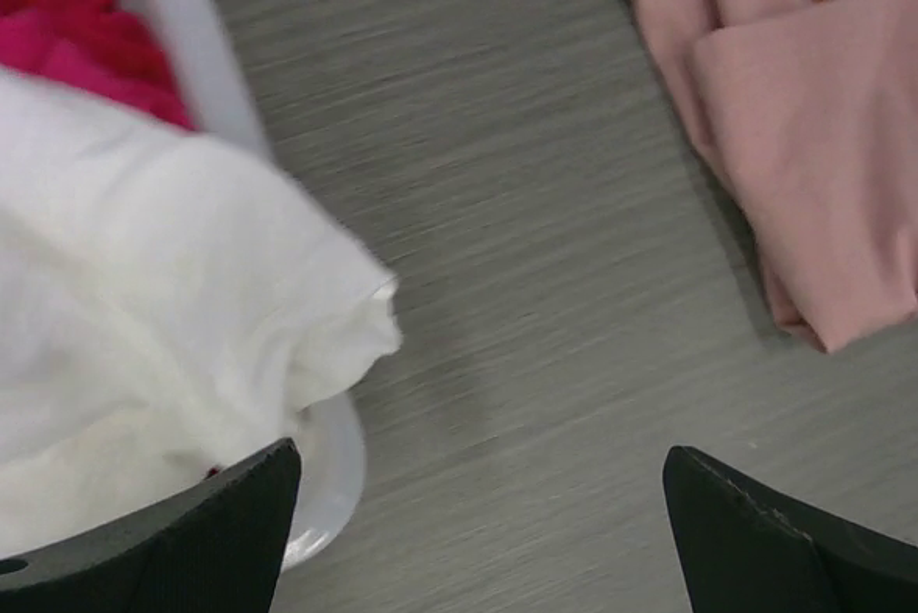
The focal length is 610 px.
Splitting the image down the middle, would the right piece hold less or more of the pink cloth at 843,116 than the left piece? more
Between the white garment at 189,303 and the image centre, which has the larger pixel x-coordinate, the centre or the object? the centre
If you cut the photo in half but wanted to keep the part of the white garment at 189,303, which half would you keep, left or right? left
